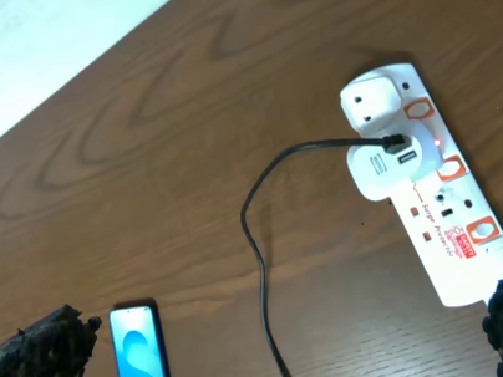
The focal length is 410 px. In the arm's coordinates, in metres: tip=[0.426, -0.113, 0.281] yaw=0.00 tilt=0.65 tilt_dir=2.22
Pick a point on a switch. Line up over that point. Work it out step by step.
Switch: pixel (452, 169)
Where the gripper would land: (412, 243)
Offset right in the picture ≈ 0.036 m
Offset up in the picture ≈ 0.062 m
Picture right, in the arm's axes = (cos(yaw), sin(yaw)) = (cos(0.00), sin(0.00)) = (1.000, 0.000)
Picture up, in the arm's axes = (-sin(yaw), cos(yaw)) = (0.000, 1.000)
Move = offset right · picture right + offset up · picture up = 0.036 · (1.000, 0.000) + 0.062 · (0.000, 1.000) = (0.036, 0.062) m
Goal = tip + move = (0.426, -0.113) + (0.036, 0.062) = (0.462, -0.051) m
Length of the move = √(0.036² + 0.062²) = 0.072 m
Lined up before moving (within 0.02 m)? 0.072 ≥ 0.02, so no
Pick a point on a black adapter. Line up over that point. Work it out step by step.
Black adapter: pixel (390, 146)
Where the gripper would land: (412, 243)
Offset right in the picture ≈ -0.006 m
Offset up in the picture ≈ 0.078 m
Picture right, in the arm's axes = (cos(yaw), sin(yaw)) = (cos(0.00), sin(0.00)) = (1.000, 0.000)
Picture up, in the arm's axes = (-sin(yaw), cos(yaw)) = (0.000, 1.000)
Move = offset right · picture right + offset up · picture up = -0.006 · (1.000, 0.000) + 0.078 · (0.000, 1.000) = (-0.006, 0.078) m
Goal = tip + move = (0.426, -0.113) + (-0.006, 0.078) = (0.420, -0.035) m
Length of the move = √((-0.006)² + 0.078²) = 0.078 m
Lined up before moving (within 0.02 m)? 0.078 ≥ 0.02, so no
